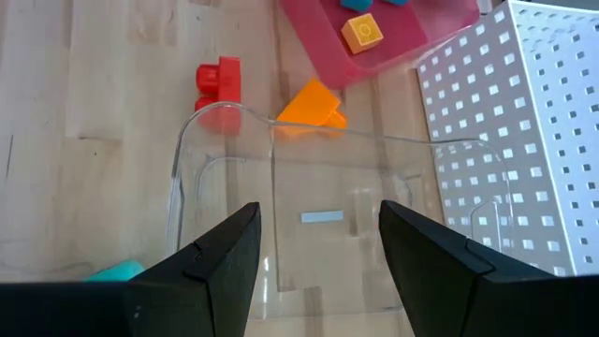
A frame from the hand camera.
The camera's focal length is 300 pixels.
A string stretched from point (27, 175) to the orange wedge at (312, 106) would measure 0.242 m.
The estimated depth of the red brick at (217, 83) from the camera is 0.267 m.
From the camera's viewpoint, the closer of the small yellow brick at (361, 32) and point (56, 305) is point (56, 305).
